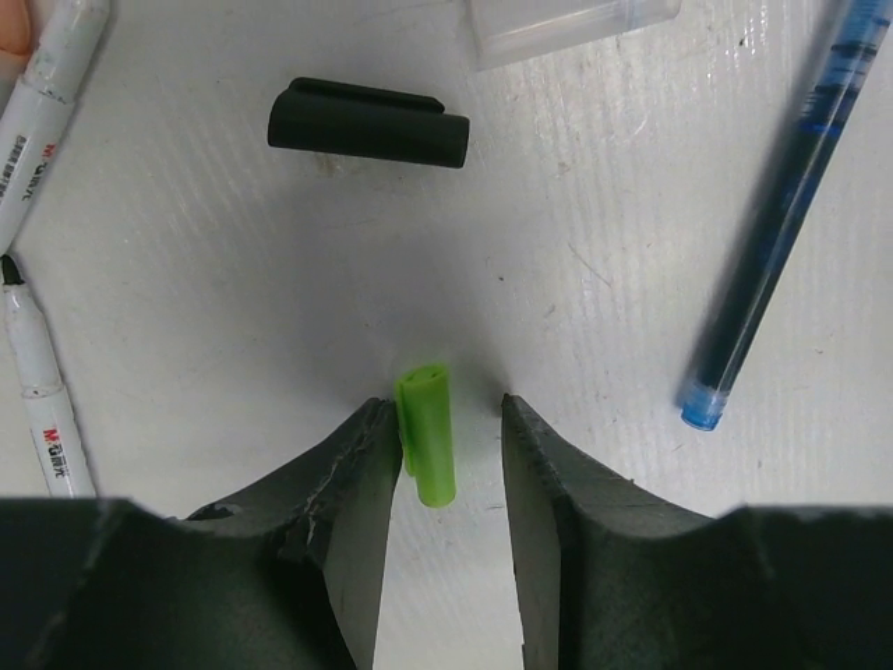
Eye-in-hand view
If I poke the left side of the black cap at (327, 117), as seen in the image, does it move closer to the blue pen at (860, 42)? Answer: Yes.
A curtain drawn across the picture starting from the right side would cover which first, the light green pen cap at (423, 390) or the blue pen at (860, 42)? Answer: The blue pen.
In the camera image, which one lacks the other on its right side: the blue cap at (705, 404) or the black cap at (327, 117)? Answer: The blue cap.
If this photo were flipped upside down, would the blue cap at (705, 404) appear above the black cap at (327, 117)? Answer: Yes.
